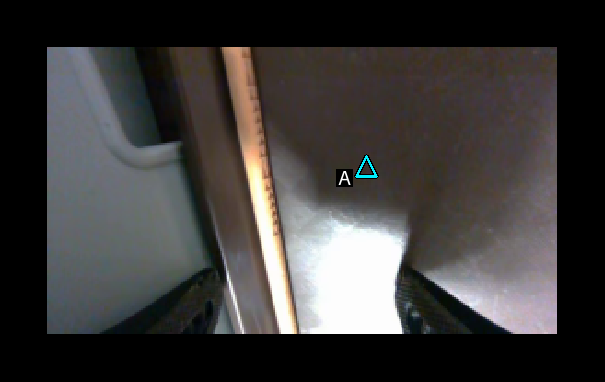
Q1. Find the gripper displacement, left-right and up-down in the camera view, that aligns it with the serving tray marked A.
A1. Right 2.0 centimeters / up 4.4 centimeters.

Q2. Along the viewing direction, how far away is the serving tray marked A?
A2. ~8.0 centimeters.

